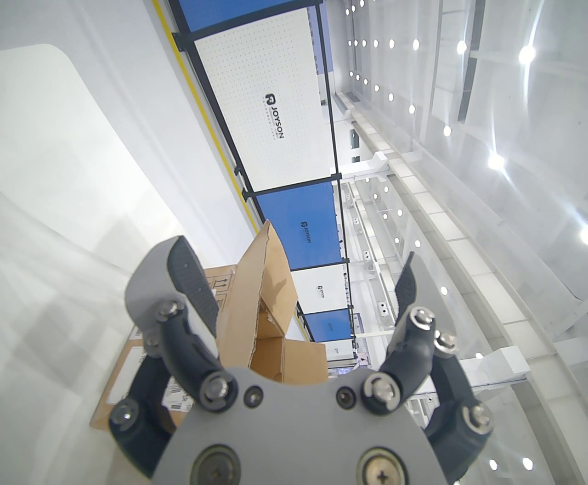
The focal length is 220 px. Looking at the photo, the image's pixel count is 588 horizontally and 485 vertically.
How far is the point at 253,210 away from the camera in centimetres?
299.9

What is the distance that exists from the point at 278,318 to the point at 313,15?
2.28m

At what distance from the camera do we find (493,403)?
4.56 meters

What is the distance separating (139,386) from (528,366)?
6.46 m

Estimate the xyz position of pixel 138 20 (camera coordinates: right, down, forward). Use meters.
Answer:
(-1.018, -1.400, 1.241)

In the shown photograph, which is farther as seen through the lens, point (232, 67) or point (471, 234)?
point (471, 234)

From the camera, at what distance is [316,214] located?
2.90 meters

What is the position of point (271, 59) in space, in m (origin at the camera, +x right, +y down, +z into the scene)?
(-0.235, -1.542, 1.779)

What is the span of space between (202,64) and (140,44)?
2.120 ft

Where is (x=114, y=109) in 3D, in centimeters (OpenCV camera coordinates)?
(-94.1, -67.9, 105.0)

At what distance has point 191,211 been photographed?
160.4 centimetres

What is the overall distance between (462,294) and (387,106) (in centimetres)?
617.3

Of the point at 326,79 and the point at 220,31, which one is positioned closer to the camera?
the point at 220,31

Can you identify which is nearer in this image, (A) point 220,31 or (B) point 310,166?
(A) point 220,31

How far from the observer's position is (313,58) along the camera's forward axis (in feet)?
5.84

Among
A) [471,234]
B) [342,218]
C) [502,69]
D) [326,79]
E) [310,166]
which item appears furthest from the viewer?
[471,234]

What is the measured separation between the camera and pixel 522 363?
3.98 metres

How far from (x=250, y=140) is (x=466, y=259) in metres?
5.38

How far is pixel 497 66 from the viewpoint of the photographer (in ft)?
11.36

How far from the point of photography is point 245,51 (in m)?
1.74

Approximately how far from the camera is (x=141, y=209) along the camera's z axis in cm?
38.7

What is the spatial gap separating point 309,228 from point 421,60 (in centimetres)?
551.8

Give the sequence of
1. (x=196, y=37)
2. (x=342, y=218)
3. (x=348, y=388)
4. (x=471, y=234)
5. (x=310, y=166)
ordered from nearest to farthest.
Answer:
(x=348, y=388) → (x=196, y=37) → (x=310, y=166) → (x=342, y=218) → (x=471, y=234)
